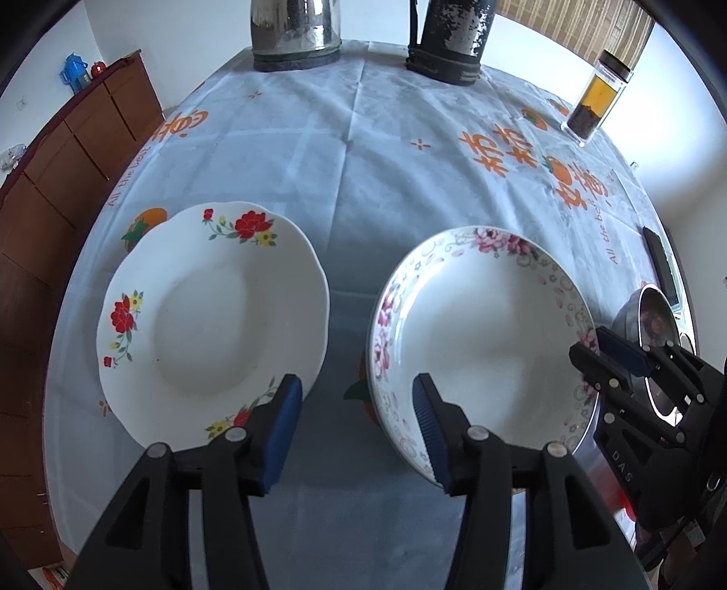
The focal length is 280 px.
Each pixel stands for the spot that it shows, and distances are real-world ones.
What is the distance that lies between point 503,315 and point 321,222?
0.157 metres

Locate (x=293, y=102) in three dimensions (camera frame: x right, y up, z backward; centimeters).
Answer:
(-7.9, 26.5, -27.4)

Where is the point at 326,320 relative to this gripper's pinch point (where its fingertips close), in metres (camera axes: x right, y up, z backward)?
(-0.016, 0.029, -0.021)

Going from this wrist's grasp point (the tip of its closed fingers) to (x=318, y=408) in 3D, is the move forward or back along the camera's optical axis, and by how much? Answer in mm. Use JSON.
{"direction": "forward", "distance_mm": 33}

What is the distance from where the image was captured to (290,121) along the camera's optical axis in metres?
0.258

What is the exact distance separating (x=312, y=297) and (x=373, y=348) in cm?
4.8

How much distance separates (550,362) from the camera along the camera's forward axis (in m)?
0.172

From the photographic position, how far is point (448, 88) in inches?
12.47

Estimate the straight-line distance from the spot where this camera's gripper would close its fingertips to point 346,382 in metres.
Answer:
0.042

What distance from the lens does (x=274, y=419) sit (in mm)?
84

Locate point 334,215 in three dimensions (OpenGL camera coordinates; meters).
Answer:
(-0.017, 0.076, -0.213)

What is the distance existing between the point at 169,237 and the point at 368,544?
26.1cm

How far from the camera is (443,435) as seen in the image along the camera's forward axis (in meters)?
0.076

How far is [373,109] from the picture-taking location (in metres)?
0.273

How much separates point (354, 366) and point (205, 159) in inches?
10.32

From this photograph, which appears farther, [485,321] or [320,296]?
[485,321]

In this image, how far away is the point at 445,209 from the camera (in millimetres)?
221

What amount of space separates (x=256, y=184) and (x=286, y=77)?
25.8cm

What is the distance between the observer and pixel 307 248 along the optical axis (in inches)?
6.57

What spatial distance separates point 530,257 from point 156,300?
28.6 centimetres

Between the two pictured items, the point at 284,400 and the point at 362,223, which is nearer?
the point at 284,400

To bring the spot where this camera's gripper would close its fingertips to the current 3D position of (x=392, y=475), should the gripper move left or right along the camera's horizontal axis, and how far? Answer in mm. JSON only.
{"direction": "right", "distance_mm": 24}

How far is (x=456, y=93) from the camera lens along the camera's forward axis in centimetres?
31.2

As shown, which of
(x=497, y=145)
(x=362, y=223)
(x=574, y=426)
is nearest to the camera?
(x=574, y=426)

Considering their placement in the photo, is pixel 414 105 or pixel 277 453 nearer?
pixel 277 453

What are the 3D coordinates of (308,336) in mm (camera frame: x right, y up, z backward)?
(-27, -15, -154)

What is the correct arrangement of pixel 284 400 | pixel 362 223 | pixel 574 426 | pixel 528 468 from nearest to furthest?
pixel 528 468, pixel 284 400, pixel 574 426, pixel 362 223
